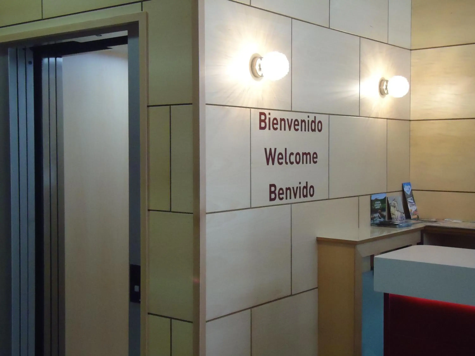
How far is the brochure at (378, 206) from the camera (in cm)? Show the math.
Edge pixels: (378, 193), (378, 221)
Actual size ≈ 22.4 cm
Apparent size = 221 − 193 = 28 px
Focal length ≈ 530 px
Distance from the camera = focal length × actual size ÷ apparent size = 530 × 22.4 ÷ 28 = 424.0 cm
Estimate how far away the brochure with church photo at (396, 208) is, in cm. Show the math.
Edge pixels: (393, 195), (398, 221)
Actual size ≈ 21.5 cm
Apparent size = √((398 − 393)² + (221 − 195)²) = 26 px
Distance from the camera = focal length × actual size ÷ apparent size = 530 × 21.5 ÷ 26 = 438.3 cm
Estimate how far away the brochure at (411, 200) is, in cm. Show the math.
Edge pixels: (405, 182), (414, 219)
Actual size ≈ 32.8 cm
Apparent size = √((414 − 405)² + (219 − 182)²) = 38 px
Distance from the camera = focal length × actual size ÷ apparent size = 530 × 32.8 ÷ 38 = 457.5 cm
